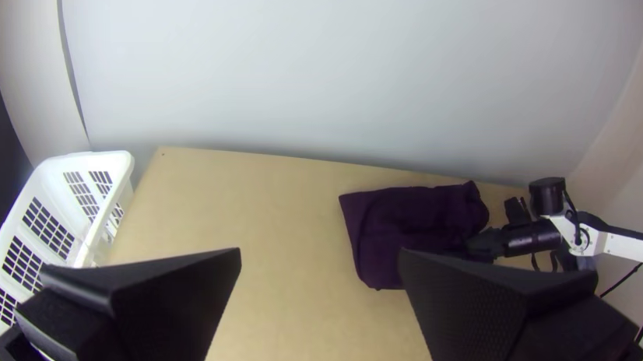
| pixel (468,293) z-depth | 0.06 m. |
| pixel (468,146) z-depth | 0.69 m. |
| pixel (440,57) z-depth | 0.51 m. |
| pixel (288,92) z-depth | 0.57 m. |
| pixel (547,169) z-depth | 0.77 m. |
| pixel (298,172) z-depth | 0.54 m. |
